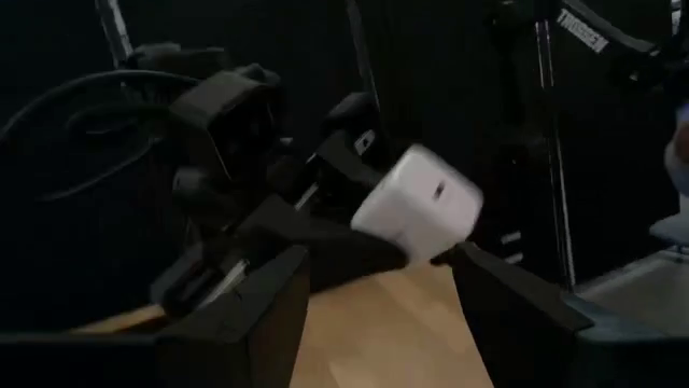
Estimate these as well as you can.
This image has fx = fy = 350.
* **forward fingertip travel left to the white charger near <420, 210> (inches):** 2
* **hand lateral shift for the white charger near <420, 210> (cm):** right 2
